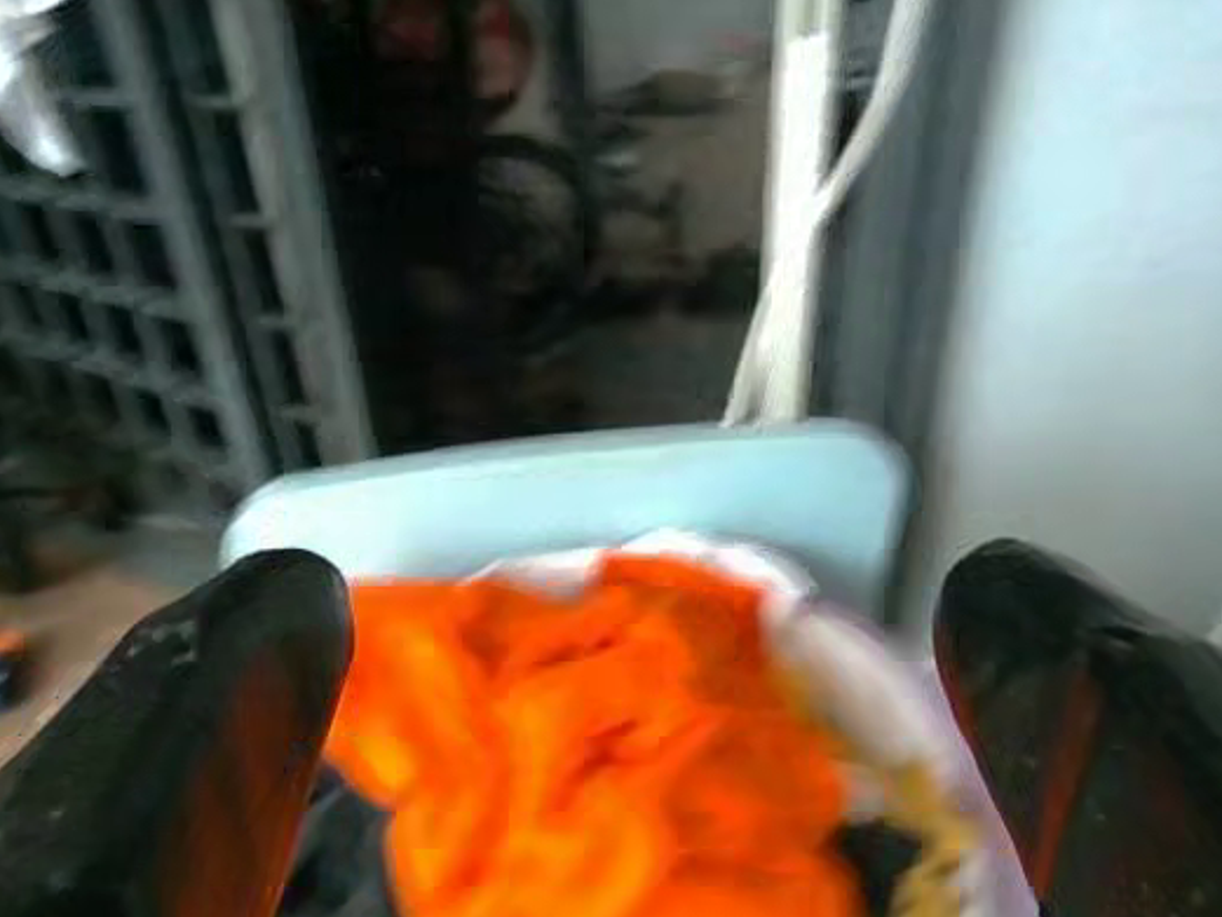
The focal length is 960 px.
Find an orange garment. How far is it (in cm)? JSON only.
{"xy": [613, 800], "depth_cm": 30.8}
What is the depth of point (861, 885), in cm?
34.5
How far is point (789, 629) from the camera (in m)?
0.492
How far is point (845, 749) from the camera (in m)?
0.462
